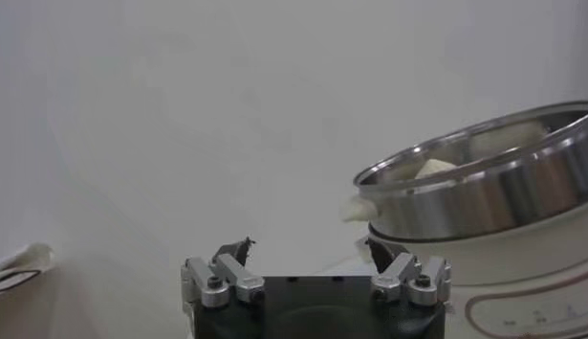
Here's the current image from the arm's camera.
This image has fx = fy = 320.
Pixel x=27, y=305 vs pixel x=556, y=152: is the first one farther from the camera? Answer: Yes.
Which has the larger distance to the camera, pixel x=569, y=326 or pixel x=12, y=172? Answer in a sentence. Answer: Pixel x=12, y=172 is the more distant one.
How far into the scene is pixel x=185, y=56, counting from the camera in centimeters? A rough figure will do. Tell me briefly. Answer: Somewhere near 66 centimeters.
